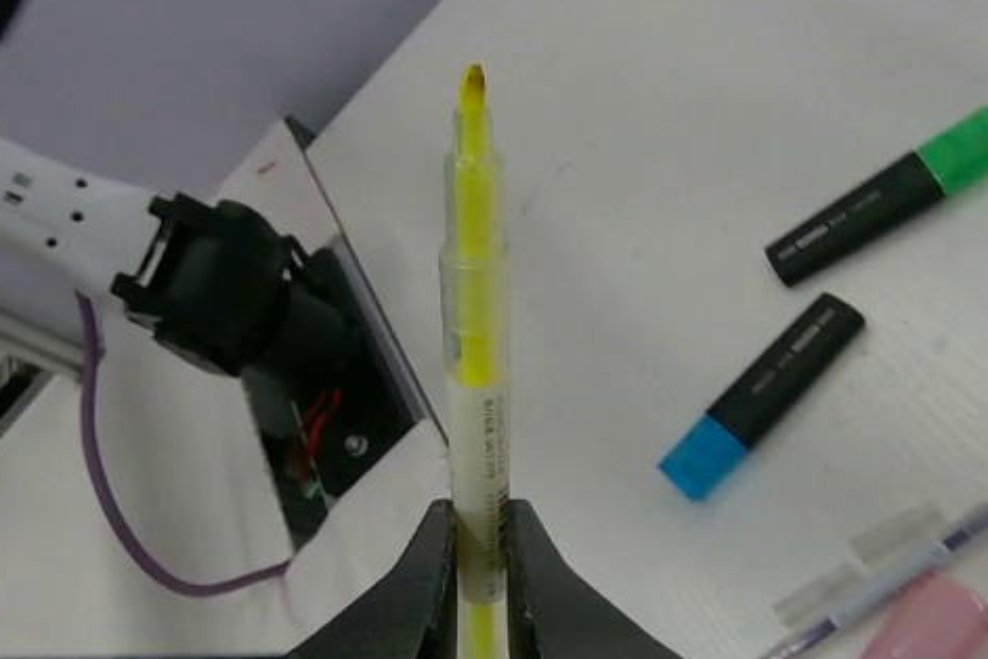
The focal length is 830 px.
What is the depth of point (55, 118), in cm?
65.9
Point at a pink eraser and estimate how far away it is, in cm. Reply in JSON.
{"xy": [928, 624], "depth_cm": 28.0}
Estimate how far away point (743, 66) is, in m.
0.442
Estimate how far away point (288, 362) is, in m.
0.514
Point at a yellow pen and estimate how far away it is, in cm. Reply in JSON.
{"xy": [473, 305], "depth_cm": 11.3}
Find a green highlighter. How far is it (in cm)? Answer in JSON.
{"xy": [896, 196], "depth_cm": 34.4}
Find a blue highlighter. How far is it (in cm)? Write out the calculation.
Position in the image: (760, 399)
Opposite edges: (678, 485), (846, 303)
Span in the image = √((846 − 678)² + (485 − 303)²) = 248 px
Actual span ≈ 10.3 cm
Distance = focal length × actual span / span in the image = 830 × 10.3 / 248 = 34.5 cm
